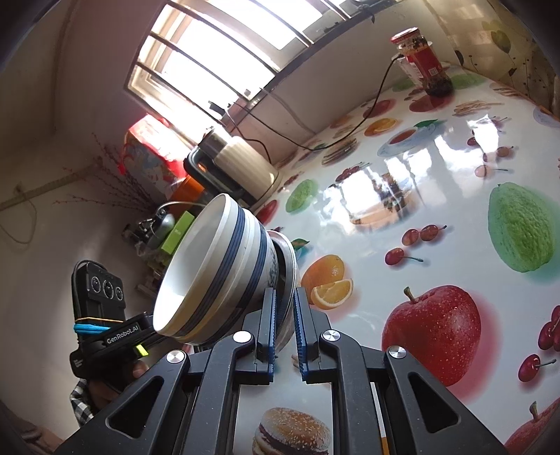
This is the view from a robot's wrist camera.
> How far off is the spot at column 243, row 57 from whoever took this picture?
Its depth is about 48.0 cm.
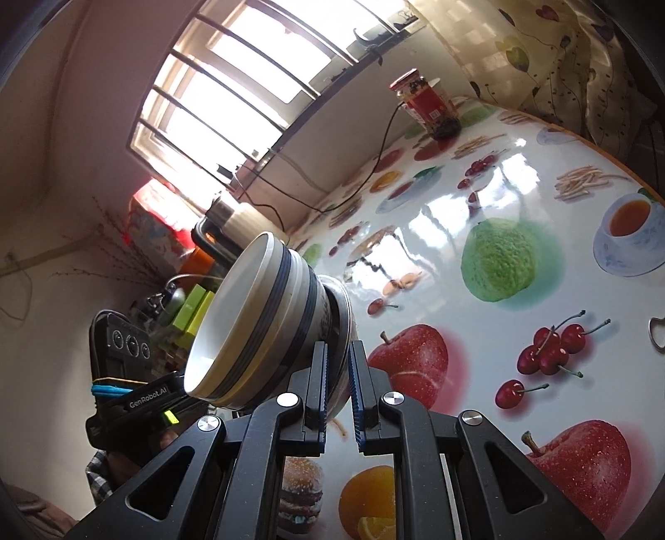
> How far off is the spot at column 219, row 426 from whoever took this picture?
Its depth is about 6.4 cm.
